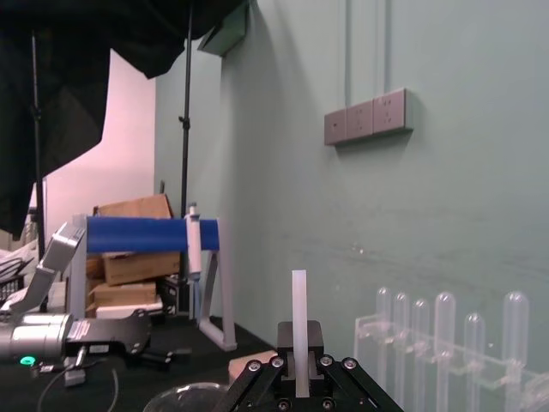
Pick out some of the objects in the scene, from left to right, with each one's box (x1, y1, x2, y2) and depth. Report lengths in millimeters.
- black softbox: [0, 0, 243, 235], 1179 mm
- cardboard box: [92, 283, 157, 306], 1722 mm
- cardboard box: [97, 195, 179, 286], 1824 mm
- cardboard box: [229, 350, 277, 385], 519 mm
- pink wall socket: [324, 109, 347, 145], 922 mm
- pink wall socket: [347, 101, 373, 140], 848 mm
- clear test tube rack: [354, 288, 549, 412], 322 mm
- pink wall socket: [373, 89, 410, 133], 773 mm
- clear plastic test tube: [376, 288, 392, 390], 328 mm
- clear plastic test tube: [393, 293, 409, 408], 311 mm
- clear plastic test tube: [412, 299, 430, 412], 287 mm
- clear plastic test tube: [434, 292, 455, 412], 265 mm
- clear plastic test tube: [463, 313, 486, 412], 247 mm
- clear plastic test tube: [502, 292, 529, 412], 234 mm

